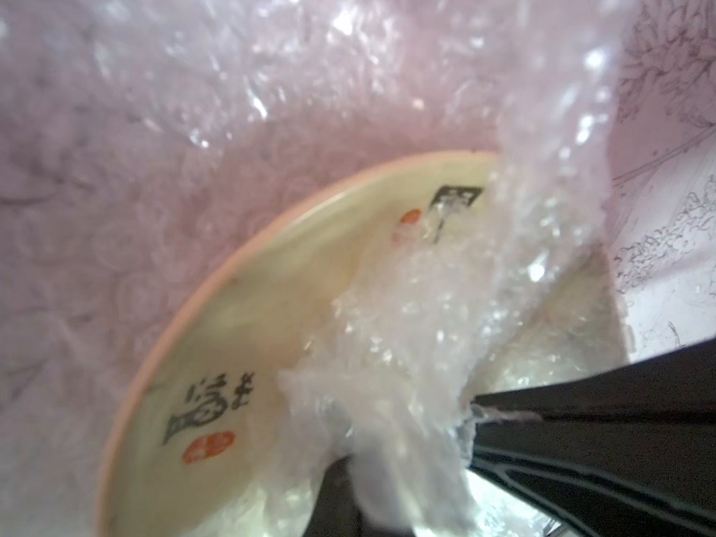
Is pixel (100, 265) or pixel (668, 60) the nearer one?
pixel (100, 265)

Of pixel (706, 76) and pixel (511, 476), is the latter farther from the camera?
No

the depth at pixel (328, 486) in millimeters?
70

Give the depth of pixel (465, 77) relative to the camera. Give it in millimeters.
78

